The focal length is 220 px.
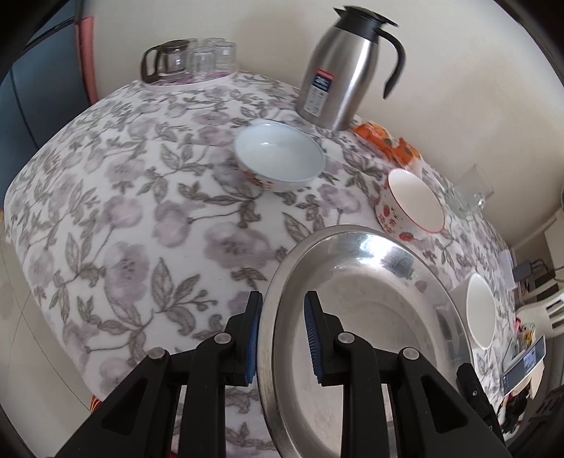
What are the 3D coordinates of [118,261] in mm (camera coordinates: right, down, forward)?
(-181, 21, 191)

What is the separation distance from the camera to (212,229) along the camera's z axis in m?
0.23

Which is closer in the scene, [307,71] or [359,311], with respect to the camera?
[359,311]

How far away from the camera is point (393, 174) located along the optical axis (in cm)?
27.4

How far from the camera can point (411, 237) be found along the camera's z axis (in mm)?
257

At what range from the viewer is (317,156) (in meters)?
0.26

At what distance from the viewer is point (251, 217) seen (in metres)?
0.25

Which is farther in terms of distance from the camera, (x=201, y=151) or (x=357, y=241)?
(x=201, y=151)

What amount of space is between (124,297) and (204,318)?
0.09 m

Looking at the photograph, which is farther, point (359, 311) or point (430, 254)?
point (430, 254)

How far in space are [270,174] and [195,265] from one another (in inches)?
5.75

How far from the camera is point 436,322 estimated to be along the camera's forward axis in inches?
6.85

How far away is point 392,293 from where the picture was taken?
0.593 ft

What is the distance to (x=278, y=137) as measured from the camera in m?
0.28

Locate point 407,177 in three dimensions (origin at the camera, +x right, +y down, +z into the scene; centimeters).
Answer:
(19.7, -10.1, 28.6)

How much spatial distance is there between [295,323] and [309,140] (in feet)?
0.77

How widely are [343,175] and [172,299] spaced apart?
0.29m

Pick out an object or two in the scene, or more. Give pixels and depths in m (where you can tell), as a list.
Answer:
- steel plate (370, 302): 0.171 m
- steel jug (347, 67): 0.270 m
- strawberry bowl (410, 202): 0.309 m
- floral counter (123, 211): 0.217 m
- pale blue bowl (280, 155): 0.279 m
- white bowl (481, 310)
